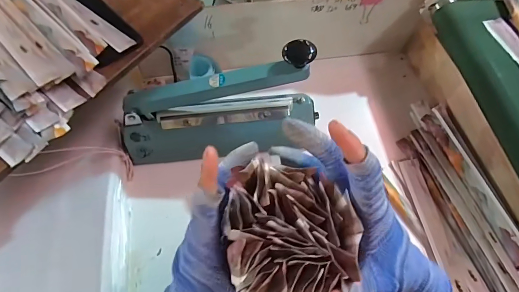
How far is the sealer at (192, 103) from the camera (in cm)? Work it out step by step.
Endpoints: (121, 129), (313, 101)
True size ≈ 30.3 cm
Size in pixels = √((313 − 121)² + (129 − 101)²) = 194 px
Focal length ≈ 320 px
Distance = focal length × true size ÷ size in pixels = 320 × 30.3 ÷ 194 = 50.0 cm
